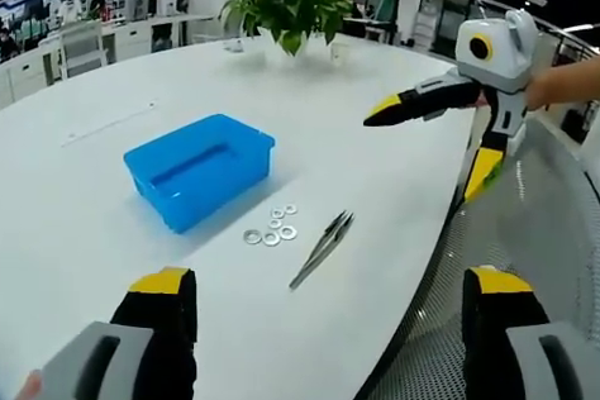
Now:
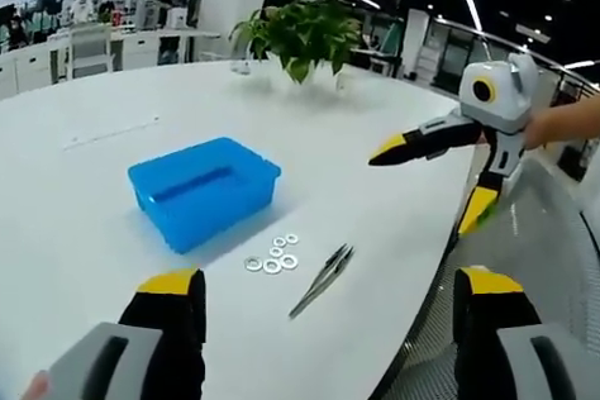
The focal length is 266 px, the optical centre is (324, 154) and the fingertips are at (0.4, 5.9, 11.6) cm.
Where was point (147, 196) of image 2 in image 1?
[145, 181]
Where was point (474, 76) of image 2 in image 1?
[470, 33]
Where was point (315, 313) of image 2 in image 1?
[315, 283]
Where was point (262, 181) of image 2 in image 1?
[257, 154]
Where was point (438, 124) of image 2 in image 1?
[435, 84]
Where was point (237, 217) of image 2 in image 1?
[234, 191]
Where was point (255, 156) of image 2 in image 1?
[250, 130]
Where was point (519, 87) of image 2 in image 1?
[518, 45]
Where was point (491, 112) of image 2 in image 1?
[490, 70]
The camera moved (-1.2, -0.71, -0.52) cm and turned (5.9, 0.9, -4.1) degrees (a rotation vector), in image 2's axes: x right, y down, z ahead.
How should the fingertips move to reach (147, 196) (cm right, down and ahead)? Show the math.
In image 1: (145, 181)
Lens distortion: too large to triangulate
Depth ~ 22.5 cm
Right of the camera ~ -17.9 cm
Down from the camera ~ 4.3 cm
Offset = (right, down, depth) - fingertips = (-17.9, 4.3, 22.5) - (0.4, 5.9, 11.6) = (-18.3, -1.6, 10.9) cm
Would the fingertips close on that exact spot? no
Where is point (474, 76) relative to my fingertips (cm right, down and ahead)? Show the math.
In image 1: (470, 33)
Lens distortion: too large to triangulate
Depth ~ 23.4 cm
Right of the camera ~ 15.4 cm
Down from the camera ~ -8.0 cm
Offset = (right, down, depth) - fingertips = (15.4, -8.0, 23.4) - (0.4, 5.9, 11.6) = (15.0, -13.9, 11.8) cm
Would the fingertips close on that exact spot? no
